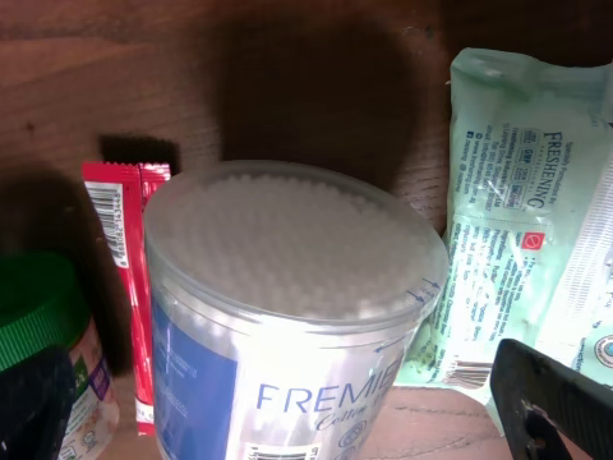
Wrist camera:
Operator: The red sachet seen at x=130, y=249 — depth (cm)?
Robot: 15.2 cm
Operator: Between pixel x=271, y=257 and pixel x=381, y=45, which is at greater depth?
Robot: pixel x=381, y=45
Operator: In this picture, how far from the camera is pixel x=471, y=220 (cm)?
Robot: 11.9 cm
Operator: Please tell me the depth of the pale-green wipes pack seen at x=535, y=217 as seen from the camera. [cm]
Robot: 11.5 cm
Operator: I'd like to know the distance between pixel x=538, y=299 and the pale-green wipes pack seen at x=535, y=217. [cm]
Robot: 2.7 cm
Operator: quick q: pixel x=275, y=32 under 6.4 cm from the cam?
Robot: no
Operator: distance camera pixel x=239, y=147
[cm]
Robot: 14.7 cm
